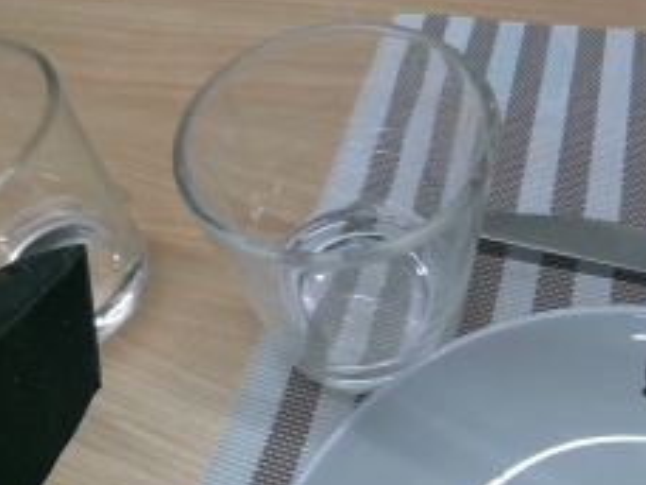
(1) Please tell me whether pixel column 471, row 438 or pixel column 49, row 276 is farther from the camera.
A: pixel column 49, row 276
B: pixel column 471, row 438
Solution: B
(2) Which is closest to the camera between pixel column 270, row 355 and pixel column 525, row 7?
A: pixel column 270, row 355
B: pixel column 525, row 7
Solution: A
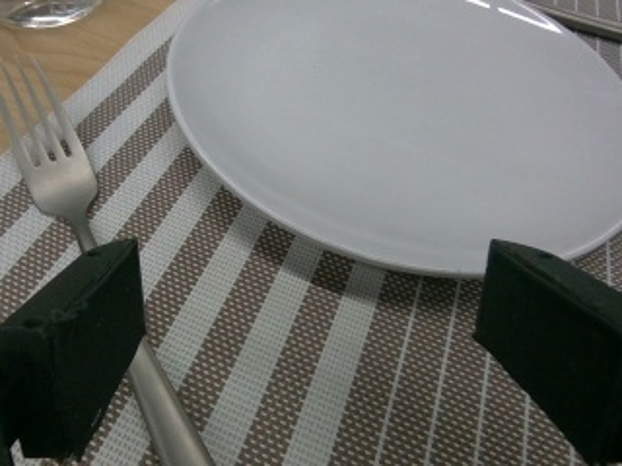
(3) Please tell me whether pixel column 525, row 278 or pixel column 53, row 199 is farther from the camera.
A: pixel column 53, row 199
B: pixel column 525, row 278
Solution: A
(4) Which is closest to the camera between pixel column 129, row 284 and pixel column 173, row 150?
A: pixel column 173, row 150
B: pixel column 129, row 284
Solution: B
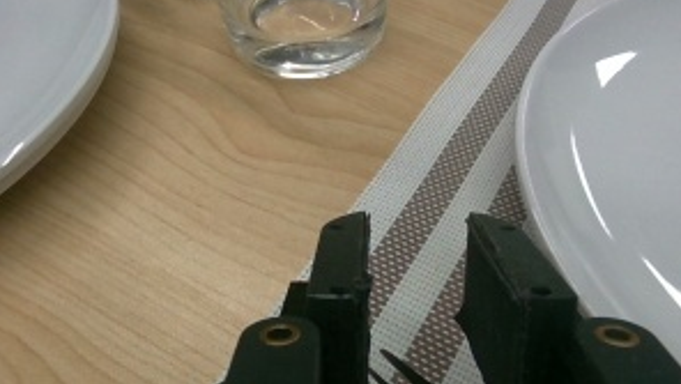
(5) Please tell me whether pixel column 654, row 235 or pixel column 656, row 49 is farther from the camera.
A: pixel column 656, row 49
B: pixel column 654, row 235
Solution: A
(6) Which is closest to the camera between pixel column 83, row 281 and pixel column 606, row 44?
A: pixel column 606, row 44
B: pixel column 83, row 281
Solution: B
